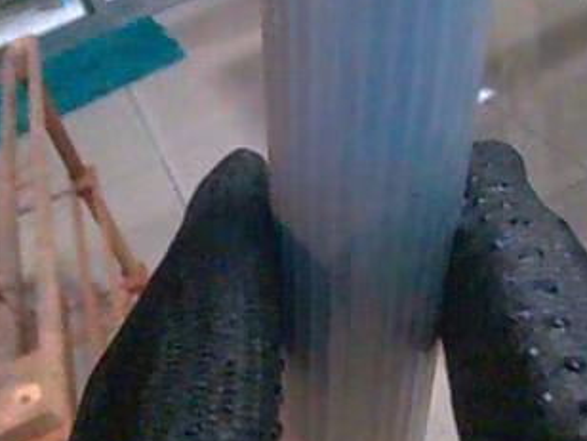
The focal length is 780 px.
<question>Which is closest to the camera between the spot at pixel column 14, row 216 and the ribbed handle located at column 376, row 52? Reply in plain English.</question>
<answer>Looking at the spot at pixel column 14, row 216 and the ribbed handle located at column 376, row 52, the camera sits closer to the ribbed handle located at column 376, row 52.</answer>
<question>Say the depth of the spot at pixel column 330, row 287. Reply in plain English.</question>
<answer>Measured from the camera, the spot at pixel column 330, row 287 is 3.3 in away.</answer>
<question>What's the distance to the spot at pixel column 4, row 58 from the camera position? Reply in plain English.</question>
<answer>The camera sees the spot at pixel column 4, row 58 at a depth of 34.5 in.</answer>
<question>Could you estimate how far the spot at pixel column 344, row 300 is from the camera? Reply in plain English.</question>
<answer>The photo places the spot at pixel column 344, row 300 at a depth of 3.3 in.</answer>
